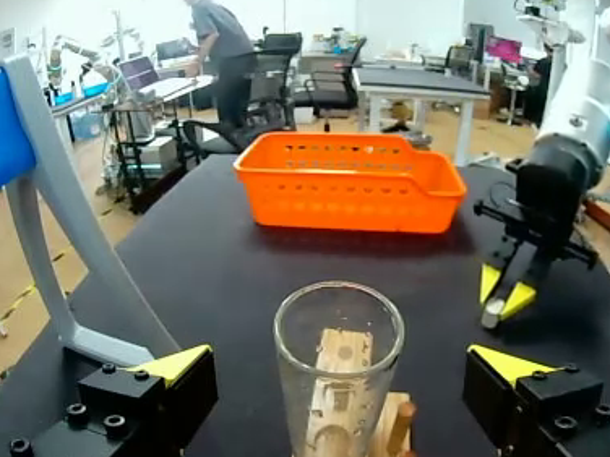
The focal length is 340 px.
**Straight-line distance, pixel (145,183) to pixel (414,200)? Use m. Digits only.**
2.227

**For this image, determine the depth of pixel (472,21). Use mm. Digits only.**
3970

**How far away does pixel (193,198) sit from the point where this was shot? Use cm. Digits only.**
55.0

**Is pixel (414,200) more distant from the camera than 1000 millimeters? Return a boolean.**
False

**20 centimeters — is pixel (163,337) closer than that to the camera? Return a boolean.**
False

